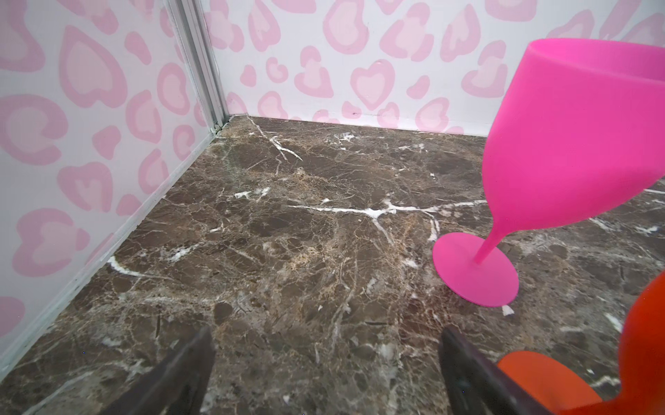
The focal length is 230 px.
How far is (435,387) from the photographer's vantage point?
160 millimetres

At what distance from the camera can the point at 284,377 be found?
164mm

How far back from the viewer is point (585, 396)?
15.6cm

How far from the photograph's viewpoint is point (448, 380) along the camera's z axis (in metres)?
0.089

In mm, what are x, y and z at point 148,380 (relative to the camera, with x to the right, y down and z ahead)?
(-50, 46, 66)

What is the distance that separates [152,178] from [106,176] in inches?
2.59

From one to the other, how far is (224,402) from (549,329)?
0.250 meters

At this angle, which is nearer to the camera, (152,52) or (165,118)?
(152,52)

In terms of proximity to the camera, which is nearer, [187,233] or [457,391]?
[457,391]

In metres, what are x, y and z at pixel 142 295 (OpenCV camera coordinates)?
(-0.158, 0.072, 0.202)

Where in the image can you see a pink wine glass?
(561, 143)

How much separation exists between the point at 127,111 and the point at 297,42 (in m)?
0.259

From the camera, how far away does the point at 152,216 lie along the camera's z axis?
0.263 meters

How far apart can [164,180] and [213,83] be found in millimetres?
181

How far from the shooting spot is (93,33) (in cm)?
25.3

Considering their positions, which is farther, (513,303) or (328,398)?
(513,303)

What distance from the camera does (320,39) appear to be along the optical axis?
1.204 ft

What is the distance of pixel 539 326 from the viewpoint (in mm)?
187
